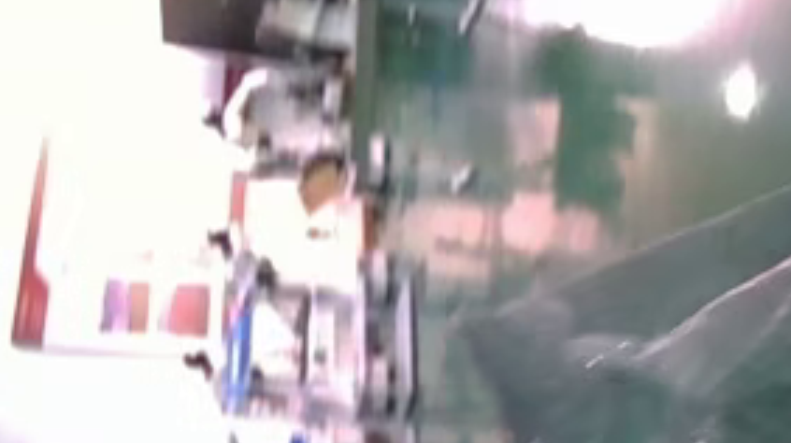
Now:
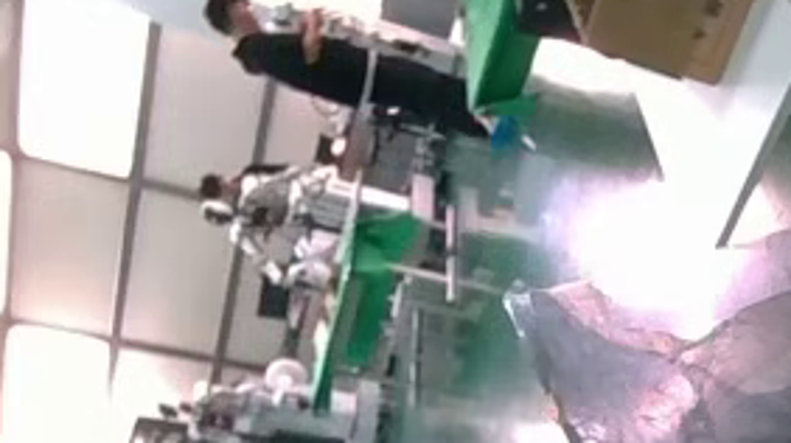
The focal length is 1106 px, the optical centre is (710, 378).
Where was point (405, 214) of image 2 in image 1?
out of view
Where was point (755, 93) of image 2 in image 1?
out of view
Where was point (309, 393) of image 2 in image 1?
out of view
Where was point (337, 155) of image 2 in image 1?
out of view
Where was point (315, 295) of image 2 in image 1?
out of view
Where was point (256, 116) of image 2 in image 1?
out of view
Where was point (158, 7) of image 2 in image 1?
out of view
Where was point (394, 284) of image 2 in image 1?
out of view
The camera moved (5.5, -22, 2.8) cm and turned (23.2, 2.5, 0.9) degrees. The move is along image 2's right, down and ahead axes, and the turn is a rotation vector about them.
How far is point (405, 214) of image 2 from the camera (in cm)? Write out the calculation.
Same point in image 1: out of view, so can't triangulate
Depth by eye ~ 641.5 cm
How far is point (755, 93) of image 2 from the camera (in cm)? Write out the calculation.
Same point in image 1: out of view, so can't triangulate
Depth by eye ~ 116.3 cm
